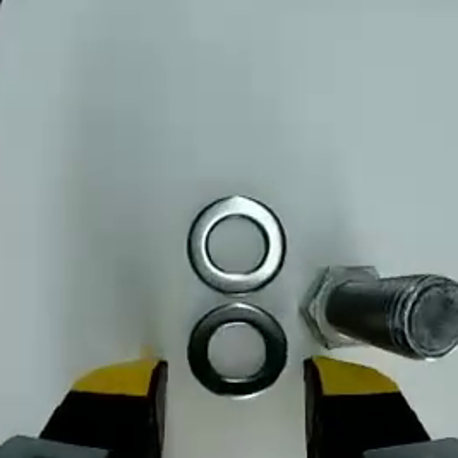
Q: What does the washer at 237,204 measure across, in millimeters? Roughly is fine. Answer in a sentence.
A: A grasp on the washer at 237,204 requires a jaw opening of about 36mm.
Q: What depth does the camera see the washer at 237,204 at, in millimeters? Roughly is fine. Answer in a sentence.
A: The washer at 237,204 has a depth from the camera of 140mm.
